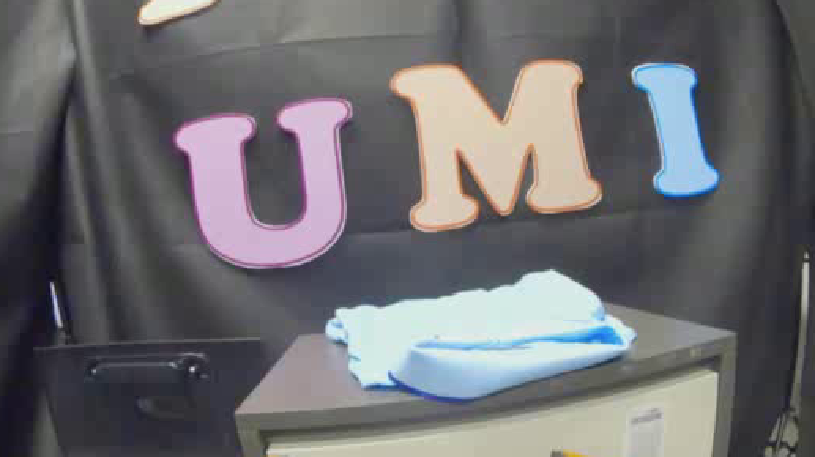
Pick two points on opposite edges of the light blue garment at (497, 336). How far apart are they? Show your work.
Actual size ≈ 20.8 cm
Endpoints: (350, 364), (610, 315)
Size in pixels = √((610 - 350)² + (364 - 315)²) = 265 px
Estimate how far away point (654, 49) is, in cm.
90.4
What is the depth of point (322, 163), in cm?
81.0
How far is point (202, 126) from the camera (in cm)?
78.8
